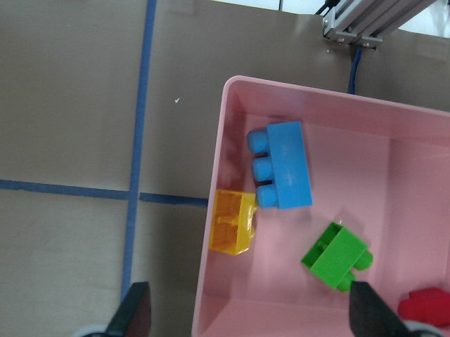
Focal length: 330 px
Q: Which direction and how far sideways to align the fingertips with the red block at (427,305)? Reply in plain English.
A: The side offset from the fingertips to the red block at (427,305) works out to 22 centimetres right.
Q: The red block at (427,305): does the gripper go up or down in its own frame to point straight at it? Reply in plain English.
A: In the tool frame, the vertical direction toward the red block at (427,305) is down.
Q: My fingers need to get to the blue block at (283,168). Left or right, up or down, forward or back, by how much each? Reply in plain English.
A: The end effector reaches the blue block at (283,168) with its fingertips after moving 5 centimetres right, 4 centimetres up and 20 centimetres forward.
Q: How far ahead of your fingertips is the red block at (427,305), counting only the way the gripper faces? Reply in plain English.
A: The fingertips would come level with the red block at (427,305) after a forward move of 21 centimetres.
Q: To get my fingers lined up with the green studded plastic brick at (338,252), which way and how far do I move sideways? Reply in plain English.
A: The side-to-side move that centers the gripper on the green studded plastic brick at (338,252) is 11 centimetres right.
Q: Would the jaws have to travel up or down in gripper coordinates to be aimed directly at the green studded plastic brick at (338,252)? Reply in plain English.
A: In gripper coordinates, the vertical direction toward the green studded plastic brick at (338,252) is down.
